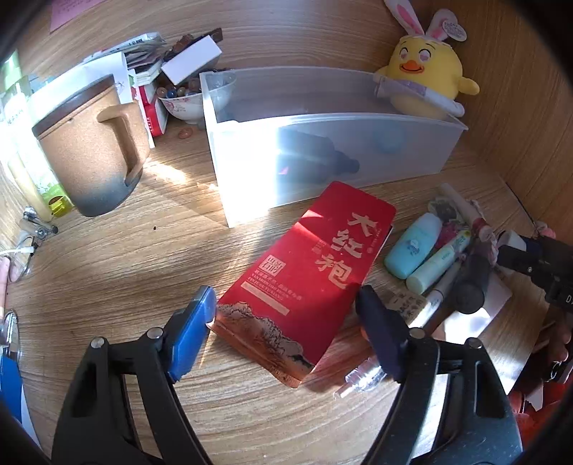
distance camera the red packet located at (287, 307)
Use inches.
Roughly 3.9 inches.
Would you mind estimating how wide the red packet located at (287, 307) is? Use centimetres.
I'd put it at 5.2 centimetres.
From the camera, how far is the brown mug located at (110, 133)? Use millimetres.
I'd estimate 119 millimetres.
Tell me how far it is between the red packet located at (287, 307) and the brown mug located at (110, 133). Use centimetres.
It comes to 18.2 centimetres.
